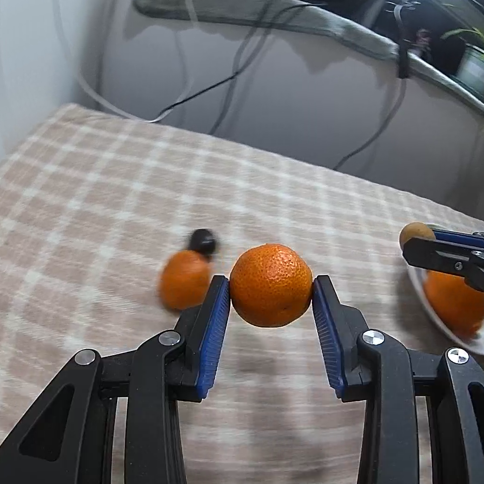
the orange at (270, 279) physical width: 3.3 cm
